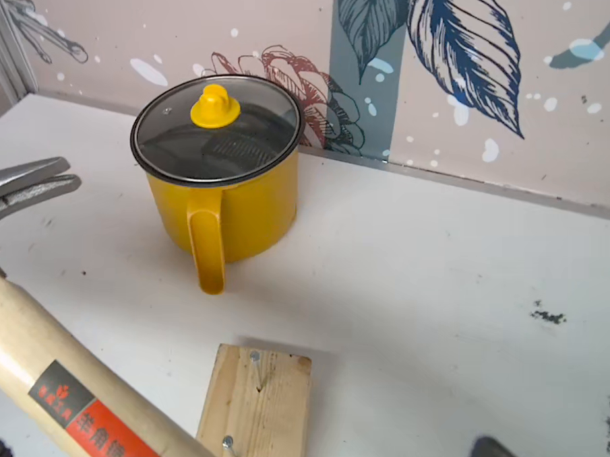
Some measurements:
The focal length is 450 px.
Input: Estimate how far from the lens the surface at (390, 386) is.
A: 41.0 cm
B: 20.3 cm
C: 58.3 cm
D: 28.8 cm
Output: A
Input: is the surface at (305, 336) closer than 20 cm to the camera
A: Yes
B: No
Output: B
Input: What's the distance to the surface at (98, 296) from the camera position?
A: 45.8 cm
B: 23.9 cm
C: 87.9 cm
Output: A
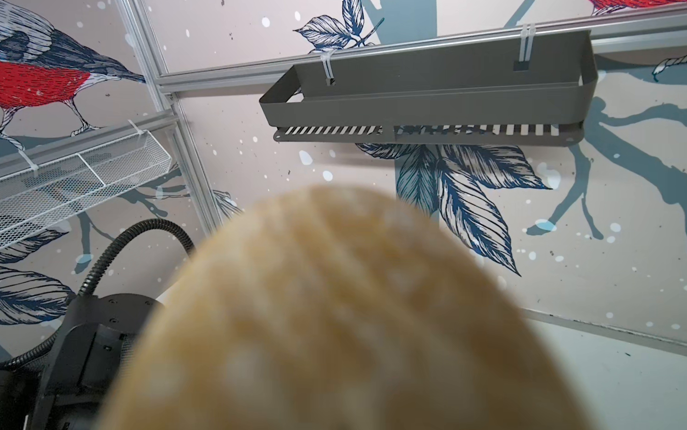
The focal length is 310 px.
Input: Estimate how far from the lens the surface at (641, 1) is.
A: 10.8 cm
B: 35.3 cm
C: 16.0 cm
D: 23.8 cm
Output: B
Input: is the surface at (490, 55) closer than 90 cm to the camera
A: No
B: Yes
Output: B
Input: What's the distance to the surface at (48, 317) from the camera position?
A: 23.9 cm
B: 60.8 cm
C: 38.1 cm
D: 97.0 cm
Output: B
